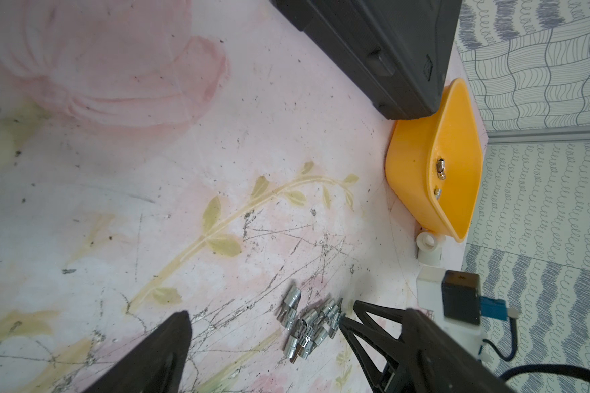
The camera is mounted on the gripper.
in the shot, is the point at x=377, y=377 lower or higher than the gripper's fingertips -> Lower.
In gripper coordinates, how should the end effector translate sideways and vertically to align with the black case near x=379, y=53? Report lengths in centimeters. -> 7.0 cm right, 10.3 cm up.
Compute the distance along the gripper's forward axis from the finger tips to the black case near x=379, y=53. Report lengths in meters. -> 0.160 m.
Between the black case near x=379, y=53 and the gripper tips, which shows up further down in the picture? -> The gripper tips.
